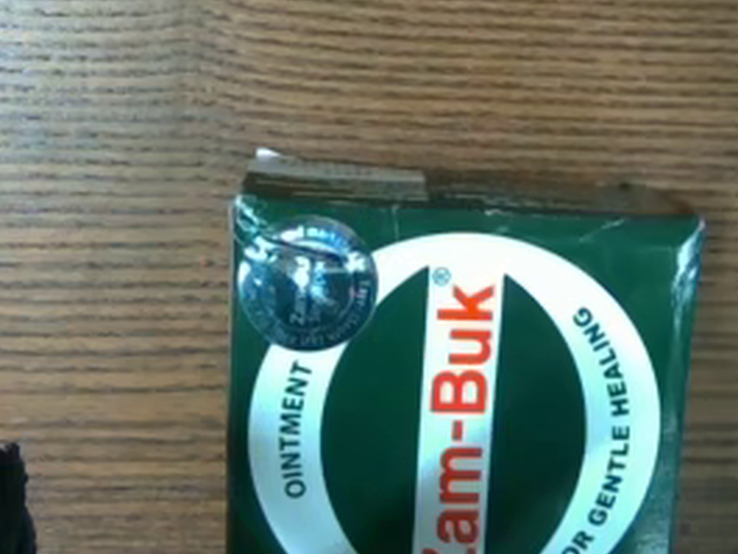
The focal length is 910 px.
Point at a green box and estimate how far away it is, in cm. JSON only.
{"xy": [463, 313], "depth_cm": 12.2}
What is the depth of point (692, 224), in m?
0.125
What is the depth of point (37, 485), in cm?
14.6
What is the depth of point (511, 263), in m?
0.122
